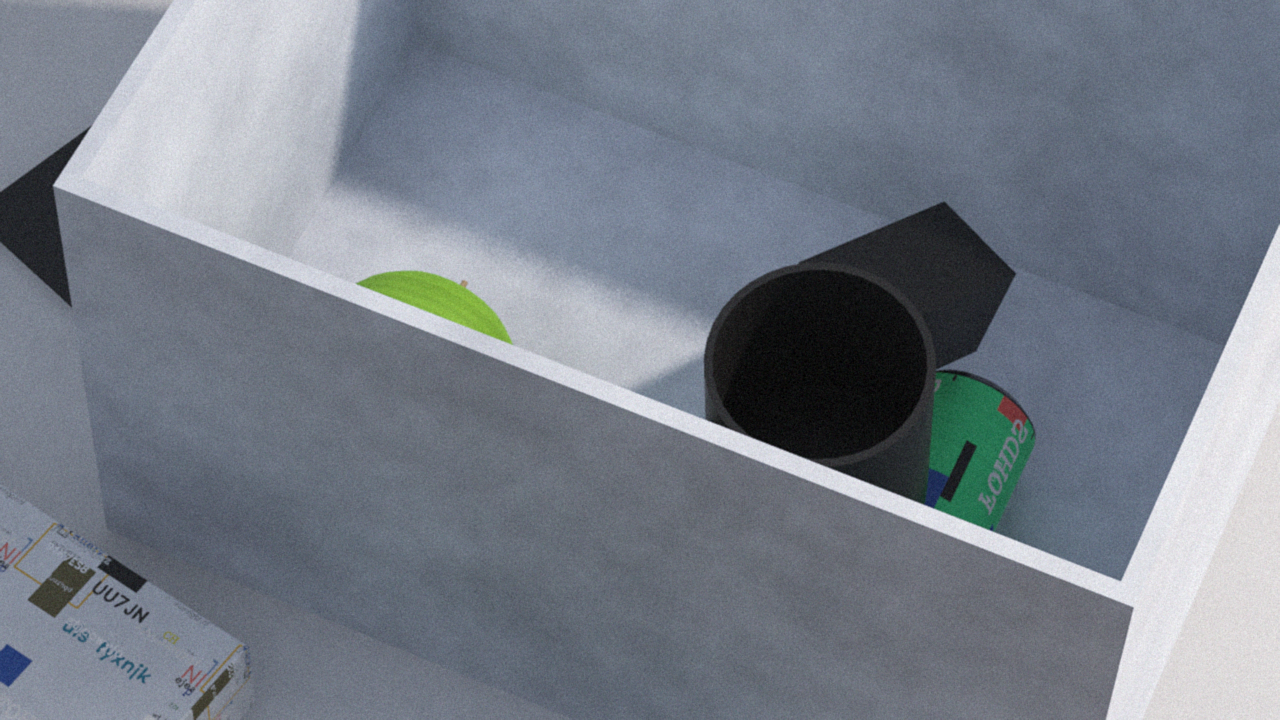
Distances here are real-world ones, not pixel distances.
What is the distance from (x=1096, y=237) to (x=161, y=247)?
39.7 centimetres

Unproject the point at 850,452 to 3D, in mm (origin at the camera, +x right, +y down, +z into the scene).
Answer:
(75, 33, 1501)

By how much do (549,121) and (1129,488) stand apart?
10.93 inches

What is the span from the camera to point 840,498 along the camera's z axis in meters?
1.32

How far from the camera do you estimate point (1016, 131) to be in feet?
5.14

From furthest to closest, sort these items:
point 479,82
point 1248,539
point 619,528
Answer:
point 479,82 > point 1248,539 > point 619,528

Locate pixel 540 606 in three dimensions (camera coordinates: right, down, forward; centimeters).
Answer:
(-3.5, 8.6, 146.6)

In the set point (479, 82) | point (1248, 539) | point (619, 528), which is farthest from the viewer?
point (479, 82)

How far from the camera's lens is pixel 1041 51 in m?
1.52

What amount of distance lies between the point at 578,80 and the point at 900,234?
18.1cm

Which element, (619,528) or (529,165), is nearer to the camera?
(619,528)

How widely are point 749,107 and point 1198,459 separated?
1.145 feet

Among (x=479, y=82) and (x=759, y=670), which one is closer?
(x=759, y=670)

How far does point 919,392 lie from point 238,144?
266 millimetres

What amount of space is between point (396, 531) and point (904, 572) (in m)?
0.21

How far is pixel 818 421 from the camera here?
4.945ft

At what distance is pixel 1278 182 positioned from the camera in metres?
1.52

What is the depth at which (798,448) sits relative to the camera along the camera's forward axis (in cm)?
150.2

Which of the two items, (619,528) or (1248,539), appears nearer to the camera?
(619,528)

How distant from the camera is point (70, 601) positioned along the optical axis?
1.50m

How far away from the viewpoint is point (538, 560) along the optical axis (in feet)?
4.72

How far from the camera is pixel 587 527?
1.41 metres

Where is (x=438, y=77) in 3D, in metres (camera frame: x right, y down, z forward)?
(-0.081, -0.113, 1.679)
